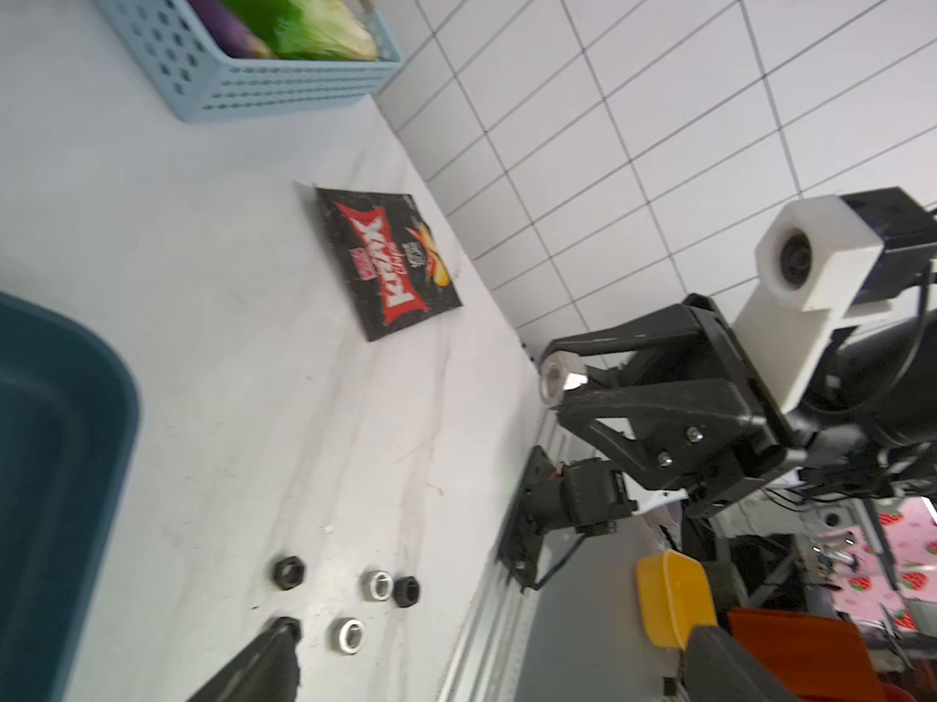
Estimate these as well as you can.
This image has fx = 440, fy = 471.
my fingertips and the black nut located at (287, 569), less than 5 inches apart? Return a boolean.
False
my fingertips and the silver nut located at (563, 370), less than 9 inches apart? Return a boolean.
True
my fingertips and the light blue lattice basket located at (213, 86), less than 8 inches apart? Return a boolean.
False
